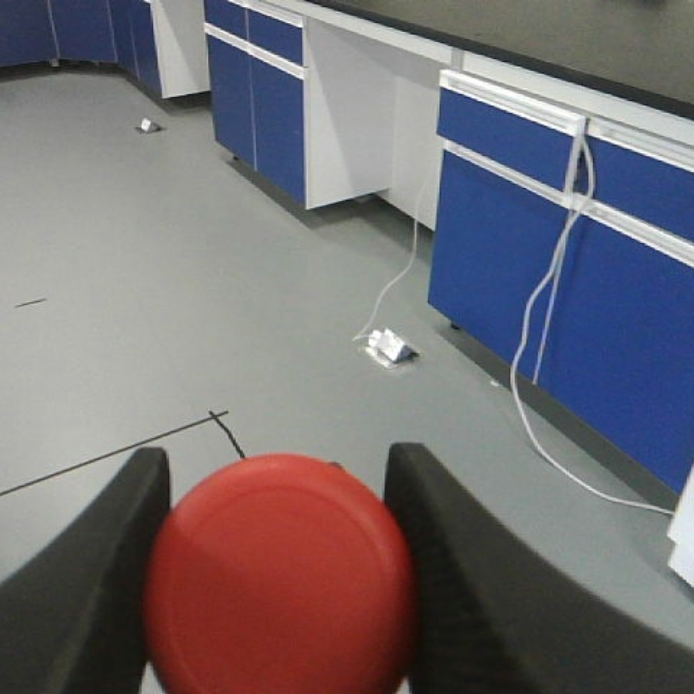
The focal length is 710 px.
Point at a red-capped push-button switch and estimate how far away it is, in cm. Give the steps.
Location: (281, 574)
Opposite edges: (149, 573), (412, 573)
Apparent size = 412 - 149 = 263 px
True size ≈ 3.6 cm
Distance from the camera = focal length × true size / apparent size = 710 × 3.6 / 263 = 9.7 cm
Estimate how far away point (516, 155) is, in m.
1.395
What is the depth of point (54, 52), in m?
4.109
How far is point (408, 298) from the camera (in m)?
2.028
